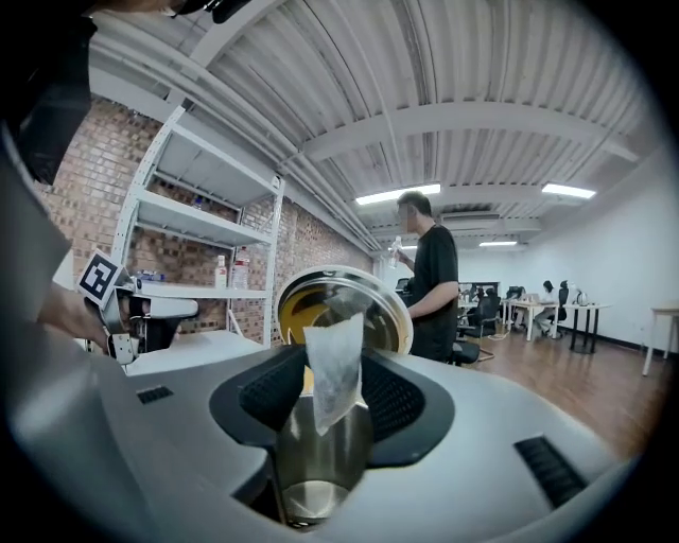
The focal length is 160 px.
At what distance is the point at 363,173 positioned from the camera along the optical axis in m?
2.298

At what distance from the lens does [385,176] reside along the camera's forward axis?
2.323m

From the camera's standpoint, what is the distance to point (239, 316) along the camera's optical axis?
154.0cm

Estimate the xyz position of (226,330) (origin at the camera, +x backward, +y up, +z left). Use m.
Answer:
(-1.336, -0.579, 1.073)

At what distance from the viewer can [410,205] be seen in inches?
33.15

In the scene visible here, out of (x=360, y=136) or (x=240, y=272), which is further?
(x=360, y=136)

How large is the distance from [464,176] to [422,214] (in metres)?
2.292

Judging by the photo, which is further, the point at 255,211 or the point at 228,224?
the point at 255,211

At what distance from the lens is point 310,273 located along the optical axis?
0.128m

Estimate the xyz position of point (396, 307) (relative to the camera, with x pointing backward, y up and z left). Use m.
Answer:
(-0.115, -0.027, -0.045)

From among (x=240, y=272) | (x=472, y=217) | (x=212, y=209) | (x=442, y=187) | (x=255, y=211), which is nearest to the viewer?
(x=240, y=272)

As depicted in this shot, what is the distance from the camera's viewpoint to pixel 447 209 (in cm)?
302.7

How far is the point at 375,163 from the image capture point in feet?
6.806

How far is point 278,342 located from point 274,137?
2.543 m

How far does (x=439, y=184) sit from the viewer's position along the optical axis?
1.586m

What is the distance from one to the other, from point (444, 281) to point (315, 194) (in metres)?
2.208

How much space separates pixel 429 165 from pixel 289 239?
2.339m

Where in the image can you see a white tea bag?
[335,362]
